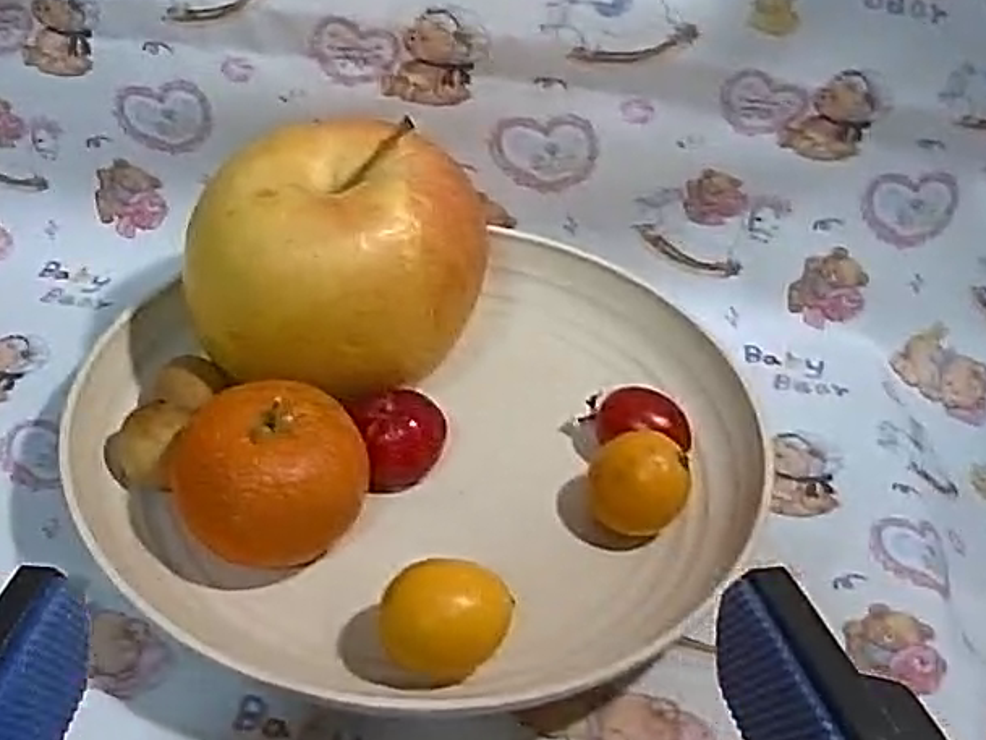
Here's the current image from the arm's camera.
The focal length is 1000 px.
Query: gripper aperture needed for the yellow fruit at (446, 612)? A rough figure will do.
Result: 28 mm
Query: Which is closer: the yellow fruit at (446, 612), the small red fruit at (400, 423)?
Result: The yellow fruit
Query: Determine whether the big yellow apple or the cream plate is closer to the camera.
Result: The big yellow apple
